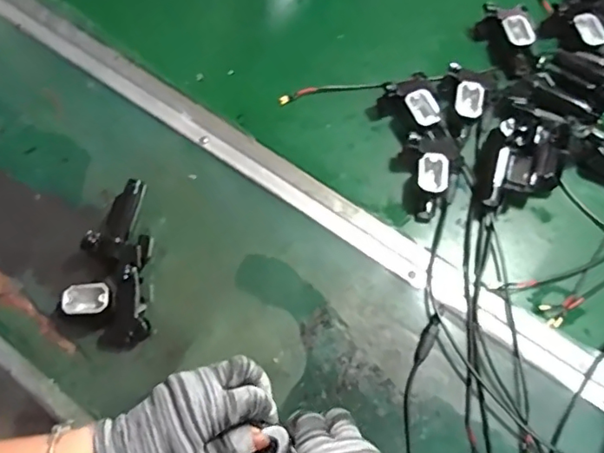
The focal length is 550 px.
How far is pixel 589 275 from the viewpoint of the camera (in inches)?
20.87

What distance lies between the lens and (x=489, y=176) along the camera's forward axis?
549 mm

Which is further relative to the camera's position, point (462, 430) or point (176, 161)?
point (176, 161)

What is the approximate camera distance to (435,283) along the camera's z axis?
0.52 m

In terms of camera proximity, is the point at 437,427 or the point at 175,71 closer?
the point at 437,427

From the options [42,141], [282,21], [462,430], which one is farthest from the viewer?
[282,21]

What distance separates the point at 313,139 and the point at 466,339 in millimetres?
262

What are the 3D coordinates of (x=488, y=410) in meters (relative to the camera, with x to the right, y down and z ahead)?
(0.163, 0.160, 0.481)

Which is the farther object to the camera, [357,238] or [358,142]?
[358,142]

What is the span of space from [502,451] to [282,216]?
28.9cm

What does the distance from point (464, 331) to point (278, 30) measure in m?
0.41

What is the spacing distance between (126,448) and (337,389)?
0.620ft

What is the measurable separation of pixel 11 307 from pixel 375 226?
360mm

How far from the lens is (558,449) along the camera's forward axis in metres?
0.46

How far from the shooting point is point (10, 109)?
611mm

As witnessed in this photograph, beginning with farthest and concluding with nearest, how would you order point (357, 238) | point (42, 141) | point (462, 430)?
point (42, 141) > point (357, 238) > point (462, 430)

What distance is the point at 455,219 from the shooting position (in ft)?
1.81

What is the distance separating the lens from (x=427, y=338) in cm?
49.6

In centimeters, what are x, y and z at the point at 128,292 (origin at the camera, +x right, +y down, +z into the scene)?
(-15.6, 5.9, 49.4)

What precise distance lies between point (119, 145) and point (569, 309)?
1.567ft

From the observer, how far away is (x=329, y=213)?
55.4 centimetres

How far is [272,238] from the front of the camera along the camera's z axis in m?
0.54

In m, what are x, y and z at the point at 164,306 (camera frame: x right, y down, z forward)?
(-0.131, 0.076, 0.524)
